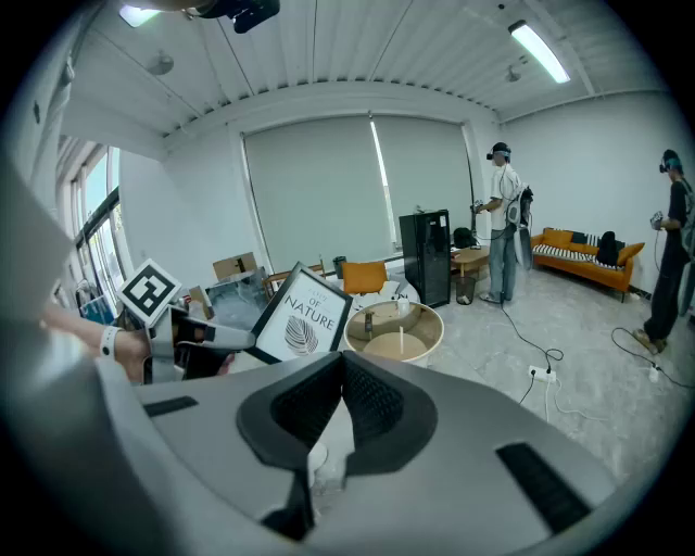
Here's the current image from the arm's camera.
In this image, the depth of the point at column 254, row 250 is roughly 180cm.
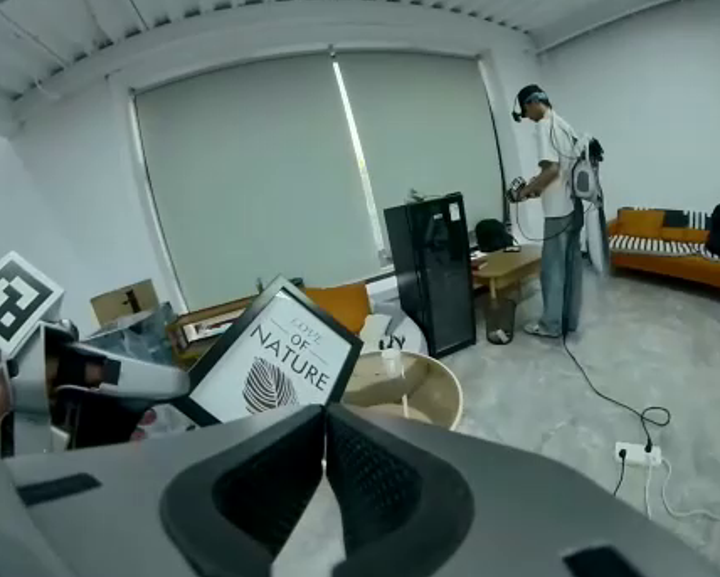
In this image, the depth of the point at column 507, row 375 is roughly 137cm.
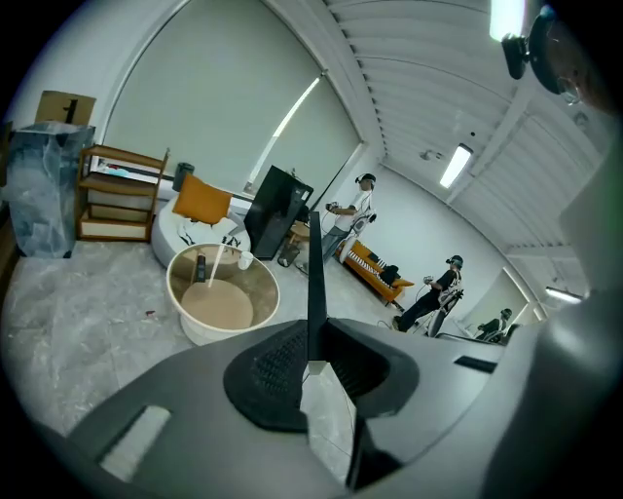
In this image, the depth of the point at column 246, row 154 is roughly 150cm.
